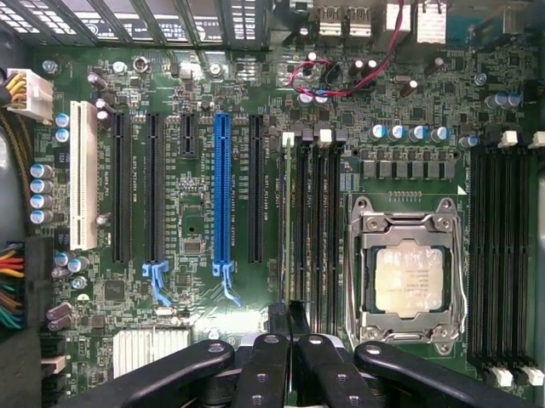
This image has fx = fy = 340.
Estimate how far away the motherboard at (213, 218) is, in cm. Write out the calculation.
True span ≈ 31.5 cm
Endpoints: (34, 217), (535, 221)
Span in pixels = sqrt((535 - 34)^2 + (221 - 217)^2) = 501 px
Depth = focal length * true span / span in pixels = 340 * 31.5 / 501 = 21.4 cm
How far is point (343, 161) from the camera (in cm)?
21.3
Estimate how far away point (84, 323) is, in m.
0.20
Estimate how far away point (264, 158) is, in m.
0.21
